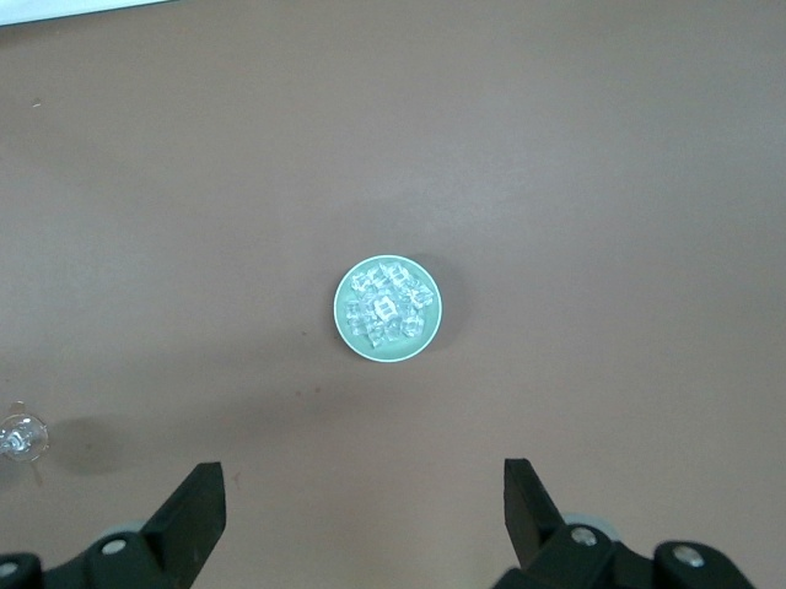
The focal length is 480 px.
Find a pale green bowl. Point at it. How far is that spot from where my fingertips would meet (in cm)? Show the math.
Where the fingertips would meet: pixel (364, 469), depth: about 16.4 cm
Pale green bowl: pixel (399, 350), depth: about 60.9 cm
Forward = object depth - fingertip depth = 60.9 - 16.4 = 44.5 cm
Right of the fingertips: about 1.6 cm
Down from the fingertips: about 0.9 cm
Straight-line distance = sqrt(forward^2 + right^2 + down^2) = sqrt(44.5^2 + 1.6^2 + 0.9^2) = 44.5 cm
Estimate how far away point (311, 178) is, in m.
0.62
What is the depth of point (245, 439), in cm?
65.6
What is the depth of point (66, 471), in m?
0.66
